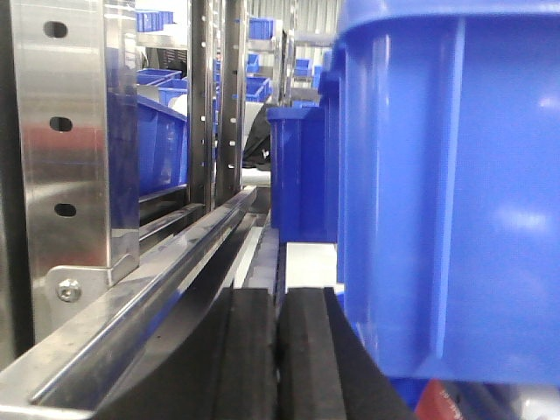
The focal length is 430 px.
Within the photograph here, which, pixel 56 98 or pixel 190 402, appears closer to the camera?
pixel 190 402

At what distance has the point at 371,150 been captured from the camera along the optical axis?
0.182 metres

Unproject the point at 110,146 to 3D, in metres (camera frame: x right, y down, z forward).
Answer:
(-0.095, -0.027, 0.261)

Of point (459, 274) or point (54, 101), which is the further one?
point (54, 101)

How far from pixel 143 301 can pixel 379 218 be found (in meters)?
0.158

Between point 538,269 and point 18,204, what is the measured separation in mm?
281

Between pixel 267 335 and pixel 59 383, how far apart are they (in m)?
0.152

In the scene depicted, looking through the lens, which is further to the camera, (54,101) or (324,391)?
(54,101)

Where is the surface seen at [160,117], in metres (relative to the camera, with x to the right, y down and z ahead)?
(-0.179, -0.120, 0.710)

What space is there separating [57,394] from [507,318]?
19.8cm

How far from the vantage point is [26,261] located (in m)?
0.279

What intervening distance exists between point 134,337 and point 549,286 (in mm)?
214

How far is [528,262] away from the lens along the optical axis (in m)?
0.185

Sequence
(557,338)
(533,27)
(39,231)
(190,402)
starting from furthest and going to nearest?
(39,231) > (557,338) > (533,27) > (190,402)

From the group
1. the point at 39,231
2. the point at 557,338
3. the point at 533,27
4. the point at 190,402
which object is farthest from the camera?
the point at 39,231

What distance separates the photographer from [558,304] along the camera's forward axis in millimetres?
203

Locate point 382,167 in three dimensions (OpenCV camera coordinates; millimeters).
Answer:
(47, -10, 181)

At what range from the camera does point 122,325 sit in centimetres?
24.6

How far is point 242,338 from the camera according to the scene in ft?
0.272

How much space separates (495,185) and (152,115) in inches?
22.85

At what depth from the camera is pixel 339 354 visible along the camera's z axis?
82 millimetres

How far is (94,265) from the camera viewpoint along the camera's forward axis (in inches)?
10.90

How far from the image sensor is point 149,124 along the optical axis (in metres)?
0.688
